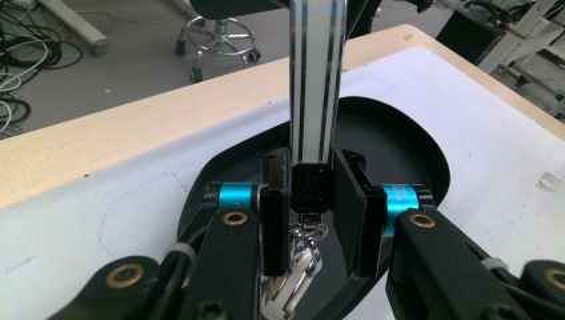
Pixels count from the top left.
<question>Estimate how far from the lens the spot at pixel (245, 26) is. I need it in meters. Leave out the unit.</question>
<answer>1.728</answer>
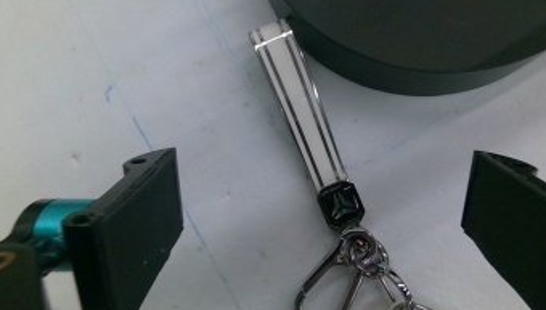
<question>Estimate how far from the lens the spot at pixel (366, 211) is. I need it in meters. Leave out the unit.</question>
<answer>0.147</answer>
